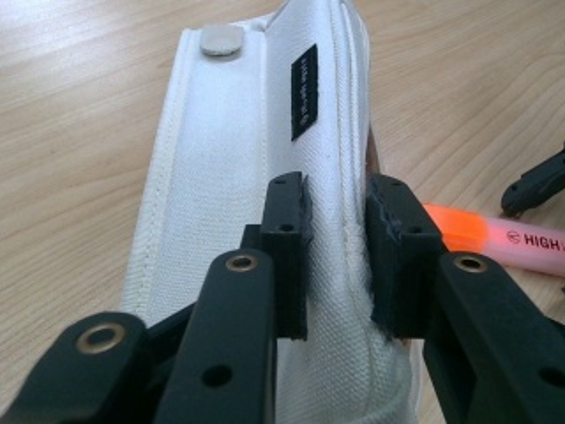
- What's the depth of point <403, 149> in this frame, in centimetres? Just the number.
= 23
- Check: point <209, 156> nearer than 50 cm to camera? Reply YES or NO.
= YES
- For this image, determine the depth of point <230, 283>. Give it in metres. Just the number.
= 0.07
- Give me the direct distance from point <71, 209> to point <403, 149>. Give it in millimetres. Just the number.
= 185
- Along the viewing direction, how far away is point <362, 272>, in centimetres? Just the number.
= 10
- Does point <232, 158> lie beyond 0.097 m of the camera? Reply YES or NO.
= YES
